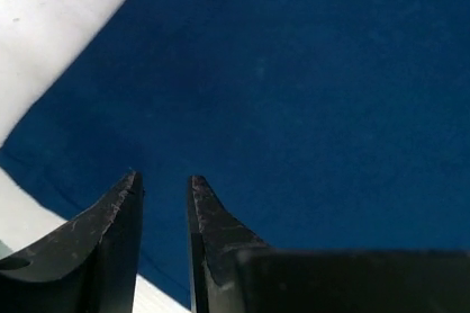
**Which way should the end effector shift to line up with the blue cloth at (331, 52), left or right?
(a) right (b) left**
a

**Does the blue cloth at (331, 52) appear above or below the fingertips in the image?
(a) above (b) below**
a

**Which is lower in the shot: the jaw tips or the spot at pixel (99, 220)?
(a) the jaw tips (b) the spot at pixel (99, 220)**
b

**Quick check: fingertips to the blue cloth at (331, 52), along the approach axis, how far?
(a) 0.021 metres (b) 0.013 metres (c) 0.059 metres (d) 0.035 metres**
c

